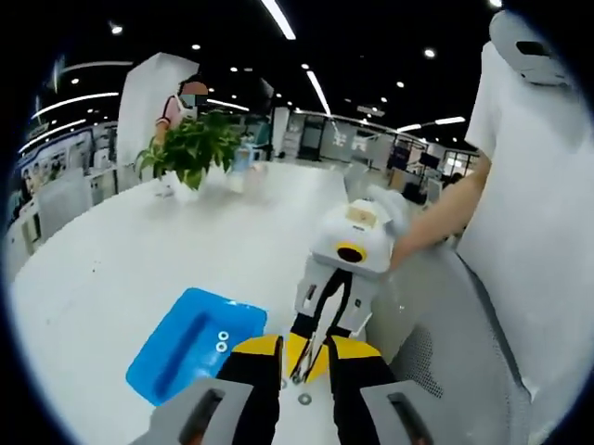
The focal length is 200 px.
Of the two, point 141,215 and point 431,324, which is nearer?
point 431,324

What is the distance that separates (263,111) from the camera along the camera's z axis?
1610 millimetres

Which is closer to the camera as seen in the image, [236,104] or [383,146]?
[236,104]

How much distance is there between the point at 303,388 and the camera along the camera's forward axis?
7.44 inches

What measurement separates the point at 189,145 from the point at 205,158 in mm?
75

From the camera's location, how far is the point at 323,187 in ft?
3.370

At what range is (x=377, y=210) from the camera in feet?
0.536

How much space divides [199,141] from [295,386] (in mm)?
655

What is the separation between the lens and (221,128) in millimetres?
548

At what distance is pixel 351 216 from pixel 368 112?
18.277 ft

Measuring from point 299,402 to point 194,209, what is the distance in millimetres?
628

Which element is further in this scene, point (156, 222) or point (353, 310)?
point (156, 222)

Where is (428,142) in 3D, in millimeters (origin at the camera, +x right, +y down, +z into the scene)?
(3633, -3017, 4556)

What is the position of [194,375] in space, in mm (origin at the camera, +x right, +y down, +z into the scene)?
(-141, 165, 170)

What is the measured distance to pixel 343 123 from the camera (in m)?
4.837

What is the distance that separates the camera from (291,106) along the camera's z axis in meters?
4.719

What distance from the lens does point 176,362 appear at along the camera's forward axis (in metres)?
0.173

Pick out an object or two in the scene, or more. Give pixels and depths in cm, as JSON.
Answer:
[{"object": "tweezers", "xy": [297, 374], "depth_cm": 16.9}, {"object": "container", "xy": [177, 356], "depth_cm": 18.1}]
